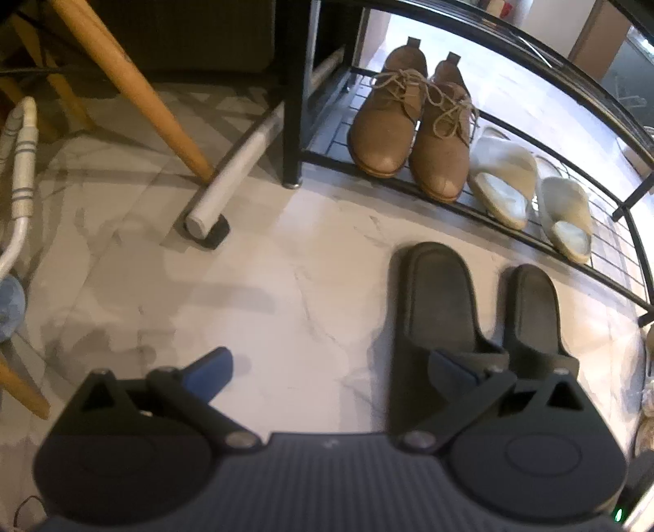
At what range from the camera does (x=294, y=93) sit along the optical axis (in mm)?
264

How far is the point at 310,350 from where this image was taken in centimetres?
29.7

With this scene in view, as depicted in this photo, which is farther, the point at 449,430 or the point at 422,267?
the point at 422,267

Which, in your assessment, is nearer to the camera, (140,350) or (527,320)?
(140,350)

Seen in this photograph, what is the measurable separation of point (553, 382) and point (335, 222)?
12.64 inches

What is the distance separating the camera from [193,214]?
0.843 ft

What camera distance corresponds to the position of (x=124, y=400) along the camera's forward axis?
65 millimetres

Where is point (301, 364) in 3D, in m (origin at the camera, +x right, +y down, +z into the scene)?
(-0.027, 0.085, 0.289)

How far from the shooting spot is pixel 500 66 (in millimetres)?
897

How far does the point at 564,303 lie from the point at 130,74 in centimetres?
62.7

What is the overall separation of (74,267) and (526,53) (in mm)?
549

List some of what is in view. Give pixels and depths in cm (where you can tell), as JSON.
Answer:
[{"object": "cream slip-ons", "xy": [531, 192], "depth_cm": 33.5}, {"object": "black shoe rack", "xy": [455, 207], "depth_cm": 33.9}, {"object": "tan lace-up shoes", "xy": [409, 131]}]

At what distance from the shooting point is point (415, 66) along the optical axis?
1.112 feet

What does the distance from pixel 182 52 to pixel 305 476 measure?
58.8 centimetres

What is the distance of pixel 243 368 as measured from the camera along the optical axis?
10.97 inches

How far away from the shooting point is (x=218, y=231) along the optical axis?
31.4cm

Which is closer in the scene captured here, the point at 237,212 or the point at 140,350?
the point at 140,350

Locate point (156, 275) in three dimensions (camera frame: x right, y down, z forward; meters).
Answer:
(-0.198, -0.003, 0.309)
